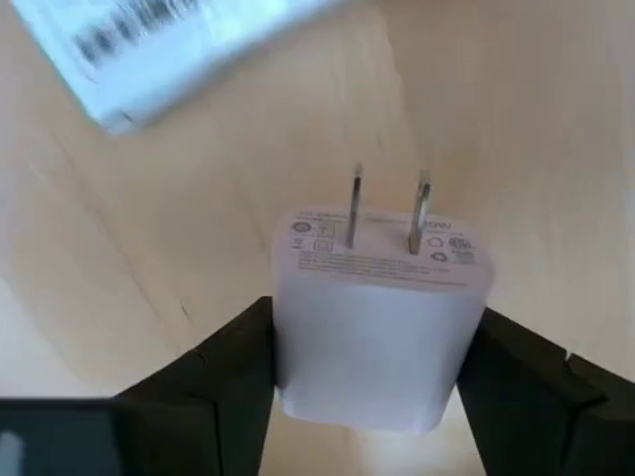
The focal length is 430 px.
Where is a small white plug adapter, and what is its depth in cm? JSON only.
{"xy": [382, 275], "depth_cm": 7.6}
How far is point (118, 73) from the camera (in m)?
0.094
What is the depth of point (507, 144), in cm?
10.5
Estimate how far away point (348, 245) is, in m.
0.081
